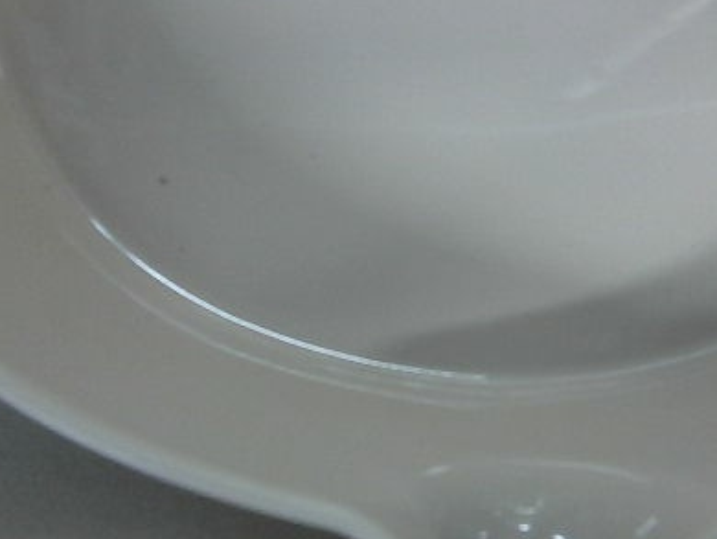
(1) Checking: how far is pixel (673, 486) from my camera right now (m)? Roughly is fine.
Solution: It's roughly 0.14 m from the lens.
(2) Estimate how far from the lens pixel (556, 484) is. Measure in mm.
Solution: Maybe 145 mm.
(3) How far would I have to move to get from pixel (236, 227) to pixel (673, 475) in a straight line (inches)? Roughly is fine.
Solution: Estimated: 4 in.
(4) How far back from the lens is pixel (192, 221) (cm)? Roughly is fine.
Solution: The camera is 18 cm from pixel (192, 221).
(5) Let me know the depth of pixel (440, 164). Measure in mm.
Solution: It's about 174 mm away.
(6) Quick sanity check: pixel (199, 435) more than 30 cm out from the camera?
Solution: No.
